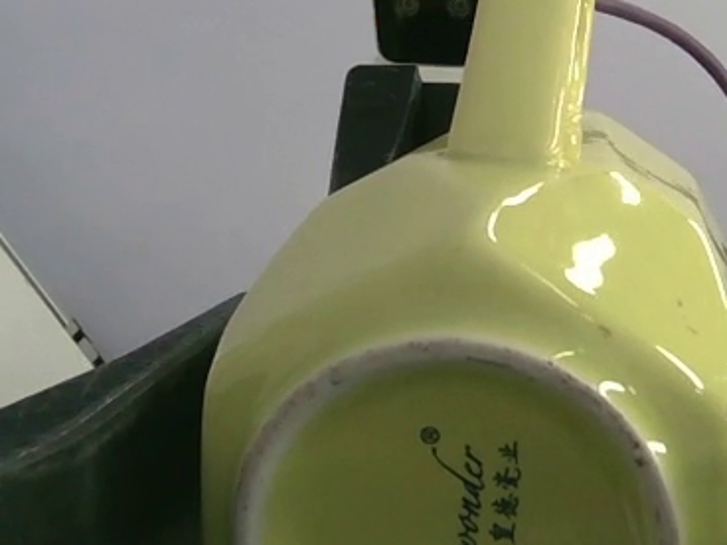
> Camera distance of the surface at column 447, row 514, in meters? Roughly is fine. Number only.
0.09
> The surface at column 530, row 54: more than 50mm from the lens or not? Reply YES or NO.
YES.
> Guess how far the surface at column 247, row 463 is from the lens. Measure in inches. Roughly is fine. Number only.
3
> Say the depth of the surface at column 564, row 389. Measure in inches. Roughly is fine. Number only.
3
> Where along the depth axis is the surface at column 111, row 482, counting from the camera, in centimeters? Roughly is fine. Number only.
10
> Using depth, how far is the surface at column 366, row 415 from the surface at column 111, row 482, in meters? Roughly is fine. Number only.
0.03
